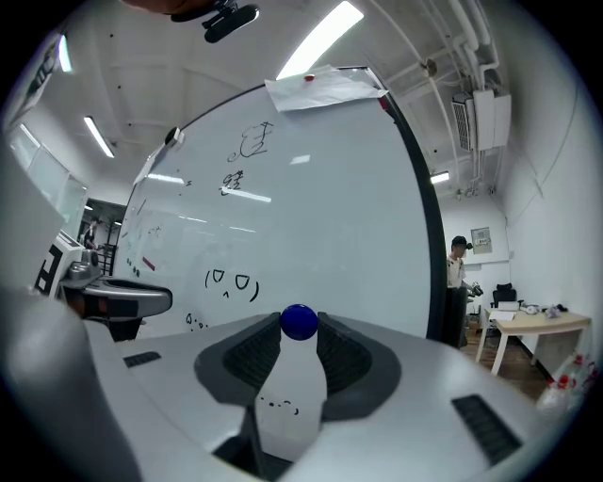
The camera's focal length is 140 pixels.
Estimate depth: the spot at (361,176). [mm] About 155 mm.
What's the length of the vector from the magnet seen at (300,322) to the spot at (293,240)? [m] About 0.086 m.
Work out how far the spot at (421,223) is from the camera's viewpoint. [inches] About 4.9 in.
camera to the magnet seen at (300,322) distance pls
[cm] About 10.3 cm.
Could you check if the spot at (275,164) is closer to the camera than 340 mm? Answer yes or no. Yes.
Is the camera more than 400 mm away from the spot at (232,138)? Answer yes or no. No.
